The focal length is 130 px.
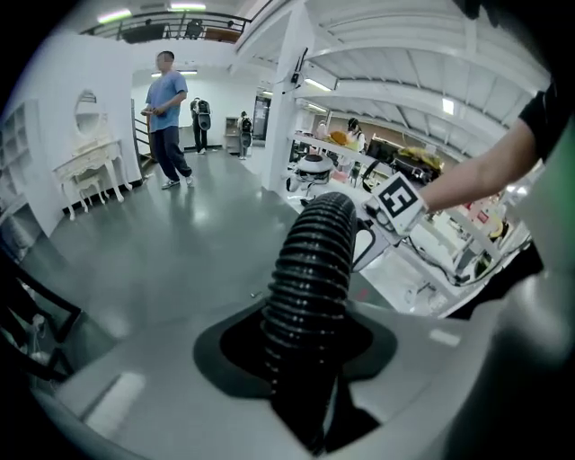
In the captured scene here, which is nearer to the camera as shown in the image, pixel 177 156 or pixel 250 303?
pixel 250 303

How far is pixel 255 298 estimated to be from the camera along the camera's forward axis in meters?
0.71

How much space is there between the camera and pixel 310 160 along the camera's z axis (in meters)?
1.21

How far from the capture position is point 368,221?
249 mm

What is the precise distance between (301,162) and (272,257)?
94.1cm

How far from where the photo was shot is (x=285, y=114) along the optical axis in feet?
3.80

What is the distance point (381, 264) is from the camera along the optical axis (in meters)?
1.26

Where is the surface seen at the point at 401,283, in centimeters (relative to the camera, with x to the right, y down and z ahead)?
(112.2, 54.1, 111.0)

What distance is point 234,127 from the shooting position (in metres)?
3.45

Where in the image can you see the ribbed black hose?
(311,269)

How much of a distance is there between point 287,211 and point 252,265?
0.75 meters

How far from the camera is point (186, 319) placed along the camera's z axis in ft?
1.72

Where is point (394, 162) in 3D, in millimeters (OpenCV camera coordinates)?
(583, -387, 606)

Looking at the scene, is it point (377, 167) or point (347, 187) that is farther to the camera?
point (347, 187)

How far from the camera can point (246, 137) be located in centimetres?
346.8

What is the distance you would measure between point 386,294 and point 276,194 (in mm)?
1632

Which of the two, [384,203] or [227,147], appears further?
[227,147]

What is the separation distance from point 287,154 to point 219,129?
3595 millimetres
